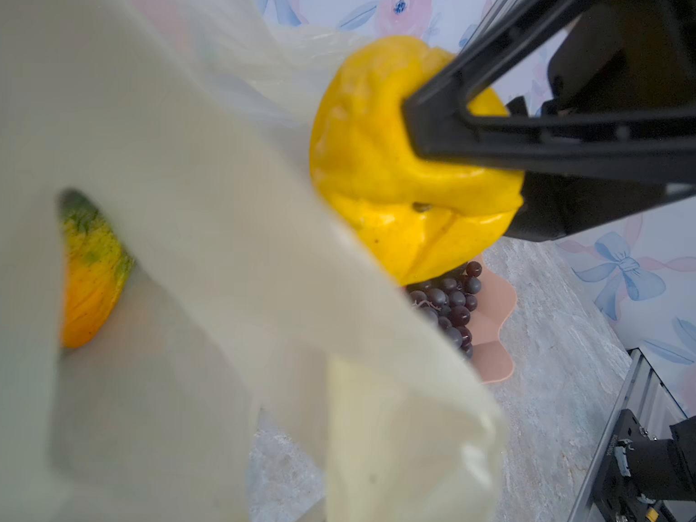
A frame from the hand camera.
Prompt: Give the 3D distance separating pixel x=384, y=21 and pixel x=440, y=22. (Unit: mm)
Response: About 150 mm.

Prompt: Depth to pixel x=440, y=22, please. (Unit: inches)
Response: About 25.7 in.

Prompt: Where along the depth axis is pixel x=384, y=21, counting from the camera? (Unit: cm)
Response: About 59.3 cm.

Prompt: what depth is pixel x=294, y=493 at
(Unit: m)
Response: About 0.216 m.

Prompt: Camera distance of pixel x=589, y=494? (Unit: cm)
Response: About 33.9 cm.

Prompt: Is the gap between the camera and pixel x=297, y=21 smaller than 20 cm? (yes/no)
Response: No.

